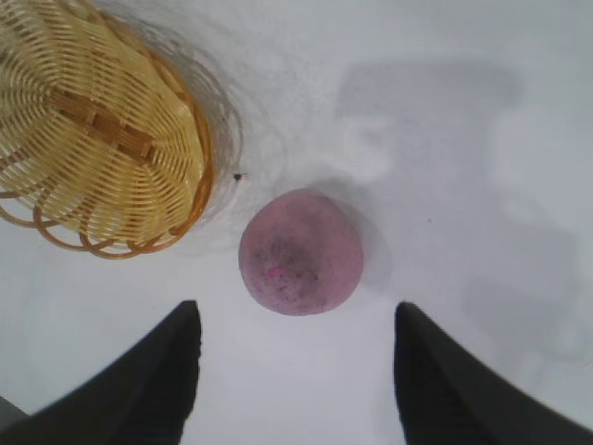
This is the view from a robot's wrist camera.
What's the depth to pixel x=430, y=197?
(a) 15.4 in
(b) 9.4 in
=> b
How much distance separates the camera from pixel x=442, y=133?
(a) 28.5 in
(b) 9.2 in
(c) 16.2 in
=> b
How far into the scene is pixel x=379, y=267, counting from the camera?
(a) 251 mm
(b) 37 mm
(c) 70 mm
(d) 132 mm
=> a
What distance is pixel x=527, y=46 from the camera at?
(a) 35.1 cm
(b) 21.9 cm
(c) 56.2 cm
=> b
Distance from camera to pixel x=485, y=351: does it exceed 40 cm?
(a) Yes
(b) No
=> b
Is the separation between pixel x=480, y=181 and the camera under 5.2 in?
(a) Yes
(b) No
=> b
